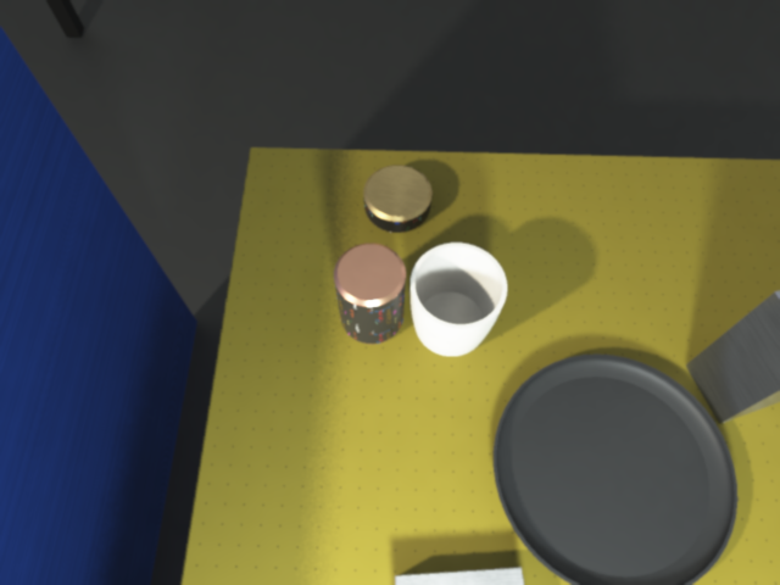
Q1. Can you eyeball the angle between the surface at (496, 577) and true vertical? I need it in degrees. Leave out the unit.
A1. 90

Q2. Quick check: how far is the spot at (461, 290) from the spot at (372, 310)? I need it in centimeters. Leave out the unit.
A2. 14.9

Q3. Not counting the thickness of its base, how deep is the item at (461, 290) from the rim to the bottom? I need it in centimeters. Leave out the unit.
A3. 9.3

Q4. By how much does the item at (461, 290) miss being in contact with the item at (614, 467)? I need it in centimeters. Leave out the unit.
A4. 6.4

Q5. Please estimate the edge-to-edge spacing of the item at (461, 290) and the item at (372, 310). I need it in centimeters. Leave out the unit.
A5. 0.5

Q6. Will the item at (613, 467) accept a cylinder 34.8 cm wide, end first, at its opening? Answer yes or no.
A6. No

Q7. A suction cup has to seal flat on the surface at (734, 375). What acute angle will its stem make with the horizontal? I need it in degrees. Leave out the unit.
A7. 0

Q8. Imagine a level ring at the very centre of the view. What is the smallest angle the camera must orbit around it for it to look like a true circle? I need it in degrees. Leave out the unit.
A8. 26

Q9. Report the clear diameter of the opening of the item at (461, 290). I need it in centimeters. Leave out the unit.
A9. 9.1

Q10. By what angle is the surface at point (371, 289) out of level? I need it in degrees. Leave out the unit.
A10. 0

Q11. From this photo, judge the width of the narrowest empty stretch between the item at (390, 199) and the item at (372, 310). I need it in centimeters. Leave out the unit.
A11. 7.8

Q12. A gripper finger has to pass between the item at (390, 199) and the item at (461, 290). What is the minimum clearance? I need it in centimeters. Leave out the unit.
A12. 8.5

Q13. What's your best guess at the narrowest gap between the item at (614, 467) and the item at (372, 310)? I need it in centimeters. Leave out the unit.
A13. 14.7

